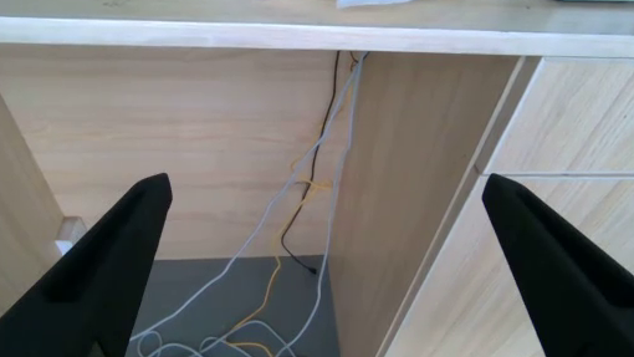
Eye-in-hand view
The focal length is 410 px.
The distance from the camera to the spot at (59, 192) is 1.042 metres.
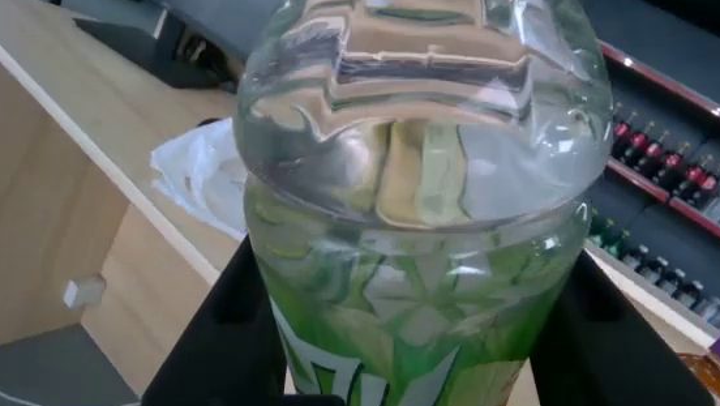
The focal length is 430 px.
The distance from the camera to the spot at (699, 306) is 1.826 metres.
